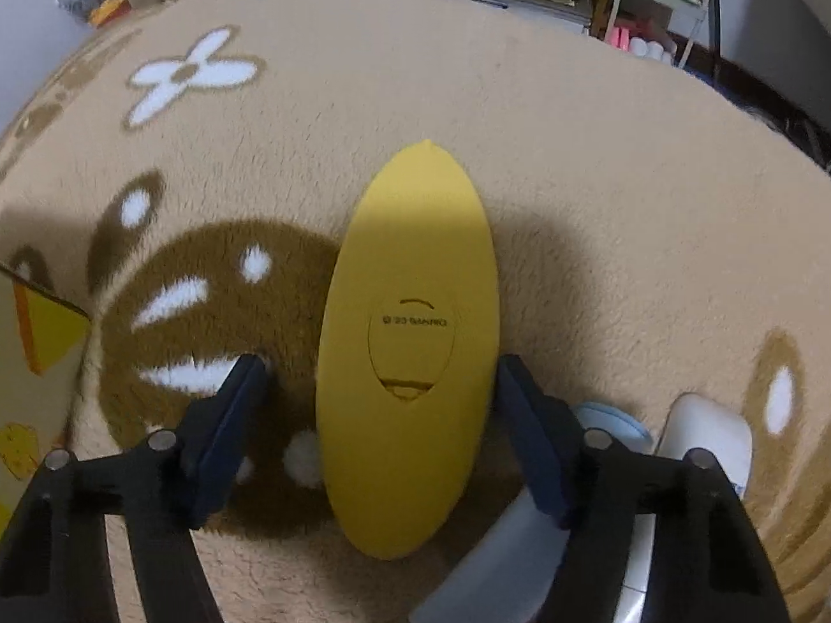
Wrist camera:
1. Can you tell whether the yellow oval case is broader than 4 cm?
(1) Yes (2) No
1
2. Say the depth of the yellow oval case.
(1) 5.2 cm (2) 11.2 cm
2
